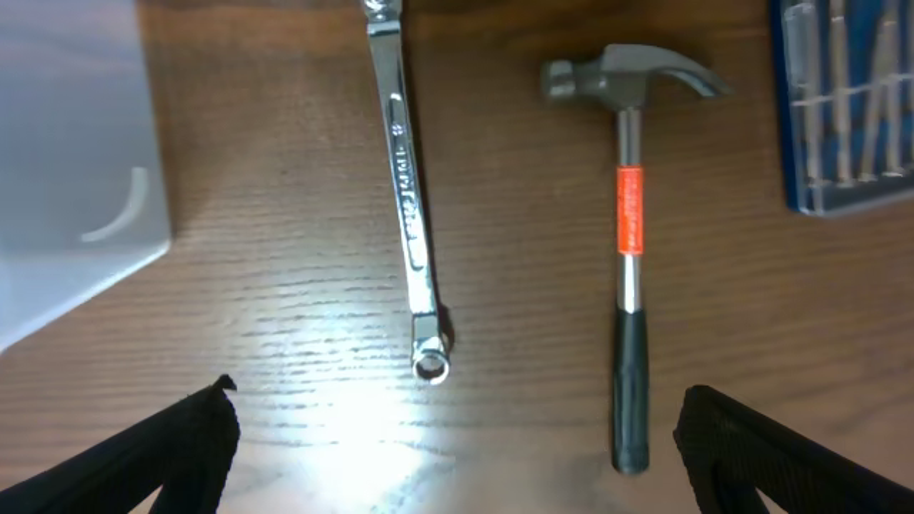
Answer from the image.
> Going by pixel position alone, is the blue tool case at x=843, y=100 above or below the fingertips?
above
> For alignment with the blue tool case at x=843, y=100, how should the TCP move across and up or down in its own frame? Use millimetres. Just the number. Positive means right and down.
(+145, -52)
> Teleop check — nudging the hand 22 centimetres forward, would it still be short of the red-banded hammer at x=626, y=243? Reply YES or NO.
NO
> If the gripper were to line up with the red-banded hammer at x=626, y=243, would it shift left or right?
right
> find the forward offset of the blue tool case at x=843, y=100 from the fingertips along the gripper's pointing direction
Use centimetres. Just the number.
10.9
